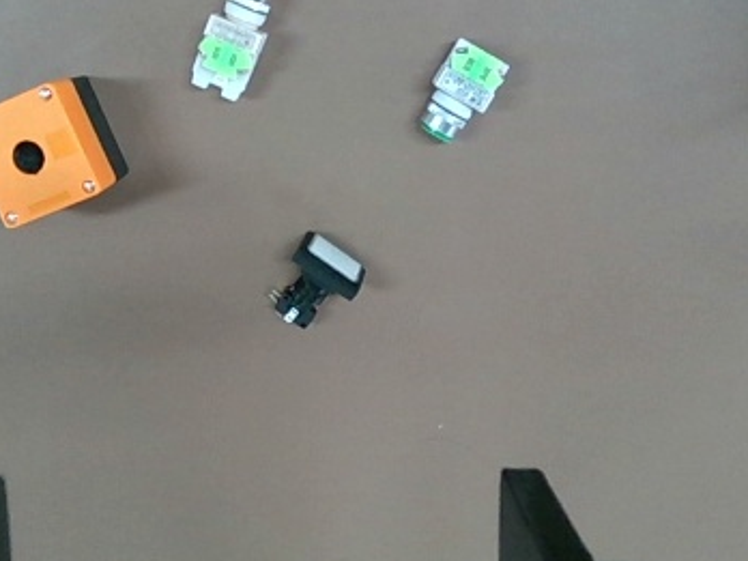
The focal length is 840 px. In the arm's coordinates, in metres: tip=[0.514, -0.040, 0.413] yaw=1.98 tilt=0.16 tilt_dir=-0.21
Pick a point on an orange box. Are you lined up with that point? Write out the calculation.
Orange box: at (44, 151)
Going straight down, the gripper lands at: (353, 135)
Offset right in the picture ≈ -0.193 m
Offset up in the picture ≈ 0.002 m
Picture right, in the arm's axes = (cos(yaw), sin(yaw)) = (cos(1.98), sin(1.98)) = (-0.398, 0.917)
Picture up, in the arm's axes = (-sin(yaw), cos(yaw)) = (-0.917, -0.398)
Move = offset right × picture right + offset up × picture up = -0.193 × (-0.398, 0.917) + 0.002 × (-0.917, -0.398) = (0.075, -0.178) m
New position = tip + move = (0.514, -0.040) + (0.075, -0.178) = (0.589, -0.218) m
Length of the move = √(0.075² + (-0.178)²) = 0.193 m
Lined up (within 0.02 m)? 0.193 ≥ 0.02, so no
